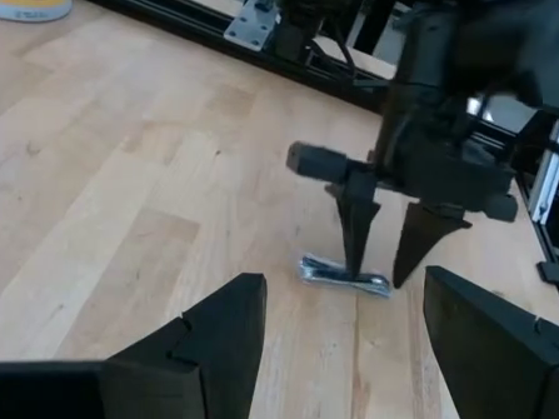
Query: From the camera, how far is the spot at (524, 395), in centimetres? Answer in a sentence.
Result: The spot at (524, 395) sits 6.2 cm from the camera.
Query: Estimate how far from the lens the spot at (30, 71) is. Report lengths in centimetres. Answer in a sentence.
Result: The estimated depth of the spot at (30, 71) from the camera is 39.9 cm.
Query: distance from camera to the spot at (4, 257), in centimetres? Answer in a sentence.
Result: The camera sees the spot at (4, 257) at a depth of 27.4 cm.
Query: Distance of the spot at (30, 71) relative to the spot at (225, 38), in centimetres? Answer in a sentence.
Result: The distance separating the spot at (225, 38) and the spot at (30, 71) is roughly 22.4 cm.
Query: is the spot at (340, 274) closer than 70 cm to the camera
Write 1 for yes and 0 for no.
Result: 1
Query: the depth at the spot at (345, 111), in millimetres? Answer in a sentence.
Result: The distance between the lens and the spot at (345, 111) is 524 mm.
